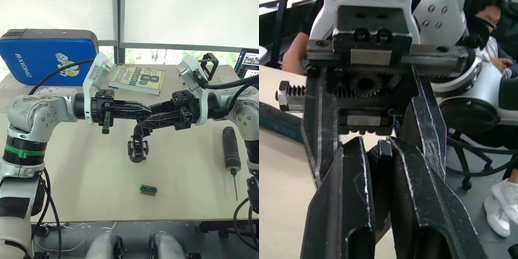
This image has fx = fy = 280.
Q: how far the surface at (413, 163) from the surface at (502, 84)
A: 28 cm or so.
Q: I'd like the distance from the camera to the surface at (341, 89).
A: Estimated at 14 cm.
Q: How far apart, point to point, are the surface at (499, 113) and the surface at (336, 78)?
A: About 24 cm.
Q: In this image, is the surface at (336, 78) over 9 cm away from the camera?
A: Yes.
